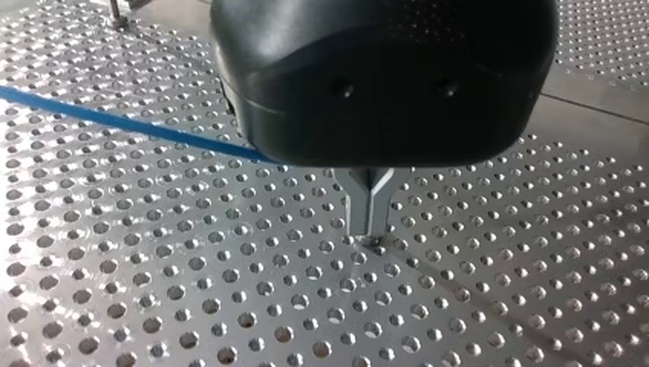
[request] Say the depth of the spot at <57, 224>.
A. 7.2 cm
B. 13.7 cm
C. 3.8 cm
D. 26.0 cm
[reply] D
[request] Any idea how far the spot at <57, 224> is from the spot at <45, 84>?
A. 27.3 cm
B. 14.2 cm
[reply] B
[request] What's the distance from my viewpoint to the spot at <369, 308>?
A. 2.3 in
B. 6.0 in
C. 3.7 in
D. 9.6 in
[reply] D
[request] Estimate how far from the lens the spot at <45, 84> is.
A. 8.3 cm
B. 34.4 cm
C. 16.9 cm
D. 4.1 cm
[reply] B
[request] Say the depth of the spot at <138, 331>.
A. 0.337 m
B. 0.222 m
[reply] B
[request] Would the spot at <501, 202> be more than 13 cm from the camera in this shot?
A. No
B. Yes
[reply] B
